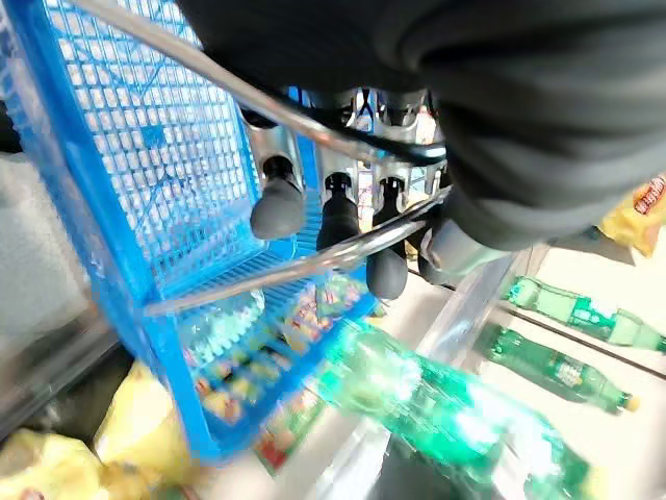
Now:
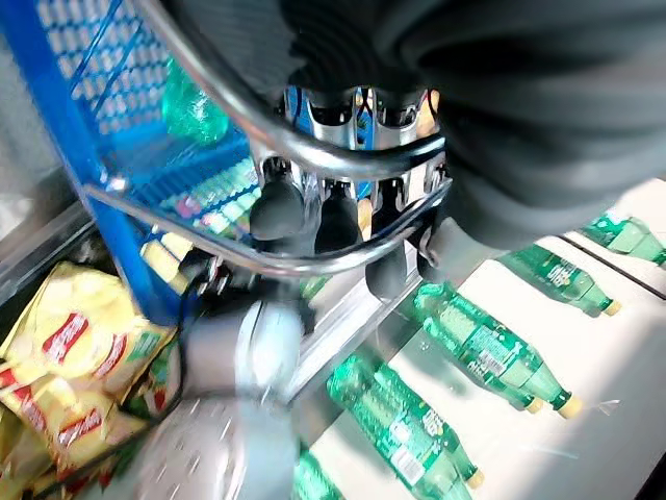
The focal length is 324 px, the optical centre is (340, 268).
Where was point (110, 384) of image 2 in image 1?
out of view
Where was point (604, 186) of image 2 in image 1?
on the gripper
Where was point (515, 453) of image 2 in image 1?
out of view
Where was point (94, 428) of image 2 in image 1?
out of view
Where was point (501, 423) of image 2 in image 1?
out of view
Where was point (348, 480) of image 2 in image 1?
out of view
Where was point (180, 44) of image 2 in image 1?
moved
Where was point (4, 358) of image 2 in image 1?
out of view
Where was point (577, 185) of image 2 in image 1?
on the gripper
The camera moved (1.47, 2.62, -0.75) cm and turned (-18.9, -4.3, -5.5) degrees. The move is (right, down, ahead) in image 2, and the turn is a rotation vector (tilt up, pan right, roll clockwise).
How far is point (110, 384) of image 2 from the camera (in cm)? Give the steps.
Match in image 1: out of view, so can't triangulate
Estimated depth ≈ 52.4 cm
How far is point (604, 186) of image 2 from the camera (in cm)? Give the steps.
Match in image 1: it moves with the camera, so can't triangulate
Estimated depth ≈ 5.4 cm
